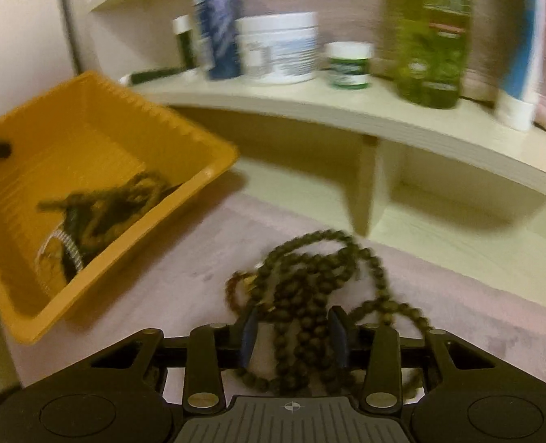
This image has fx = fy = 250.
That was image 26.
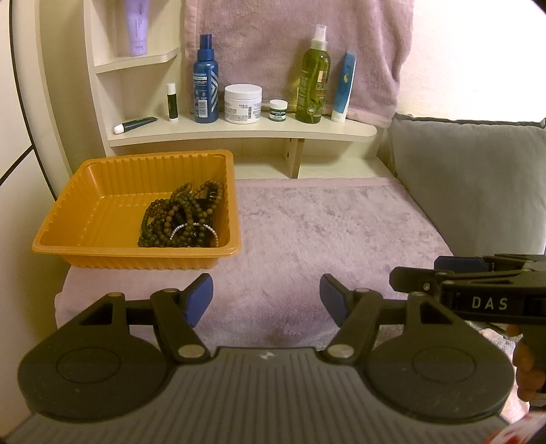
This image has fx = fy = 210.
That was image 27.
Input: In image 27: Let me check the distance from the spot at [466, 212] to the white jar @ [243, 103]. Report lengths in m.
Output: approx. 0.427 meters
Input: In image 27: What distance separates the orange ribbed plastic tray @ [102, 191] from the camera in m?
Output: approx. 0.324 meters
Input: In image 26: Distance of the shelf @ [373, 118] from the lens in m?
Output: approx. 0.136 meters
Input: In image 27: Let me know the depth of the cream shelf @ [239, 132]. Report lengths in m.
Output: approx. 0.356 meters
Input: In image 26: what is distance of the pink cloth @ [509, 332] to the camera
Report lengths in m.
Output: approx. 0.110 meters
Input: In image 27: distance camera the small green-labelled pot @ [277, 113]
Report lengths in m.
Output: approx. 0.375 meters
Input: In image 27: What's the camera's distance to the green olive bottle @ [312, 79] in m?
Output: approx. 0.341 meters
